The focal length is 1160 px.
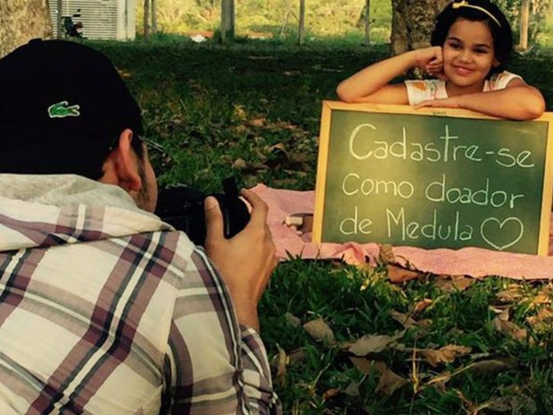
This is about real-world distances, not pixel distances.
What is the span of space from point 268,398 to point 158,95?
26.6ft

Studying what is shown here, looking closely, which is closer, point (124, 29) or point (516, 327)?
point (516, 327)

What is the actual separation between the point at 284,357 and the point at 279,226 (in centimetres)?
177

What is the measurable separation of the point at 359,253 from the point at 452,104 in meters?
0.77

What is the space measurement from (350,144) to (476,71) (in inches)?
23.7

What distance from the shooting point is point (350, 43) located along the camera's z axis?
32469mm

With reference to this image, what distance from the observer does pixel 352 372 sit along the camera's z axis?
10.3 feet

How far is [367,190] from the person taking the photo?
491cm

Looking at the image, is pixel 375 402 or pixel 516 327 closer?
pixel 375 402

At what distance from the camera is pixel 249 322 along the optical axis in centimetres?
204

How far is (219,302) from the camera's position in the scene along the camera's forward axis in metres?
1.78

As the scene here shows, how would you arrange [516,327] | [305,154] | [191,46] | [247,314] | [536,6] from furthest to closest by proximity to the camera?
[536,6], [191,46], [305,154], [516,327], [247,314]

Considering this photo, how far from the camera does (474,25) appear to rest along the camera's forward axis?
482cm

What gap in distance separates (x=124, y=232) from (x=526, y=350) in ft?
6.22

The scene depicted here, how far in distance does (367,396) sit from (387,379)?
84 millimetres

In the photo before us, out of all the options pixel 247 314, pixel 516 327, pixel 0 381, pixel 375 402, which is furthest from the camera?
pixel 516 327

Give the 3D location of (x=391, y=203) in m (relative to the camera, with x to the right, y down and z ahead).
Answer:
(0.48, -0.01, 4.88)

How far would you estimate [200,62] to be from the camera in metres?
17.0

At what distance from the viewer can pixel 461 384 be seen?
3117 millimetres

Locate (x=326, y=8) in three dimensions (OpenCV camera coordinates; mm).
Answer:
(1863, -7486, 43844)

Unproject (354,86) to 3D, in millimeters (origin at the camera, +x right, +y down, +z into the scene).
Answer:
(327, -508, 4879)

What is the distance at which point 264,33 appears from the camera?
40875mm

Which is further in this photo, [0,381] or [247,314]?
[247,314]
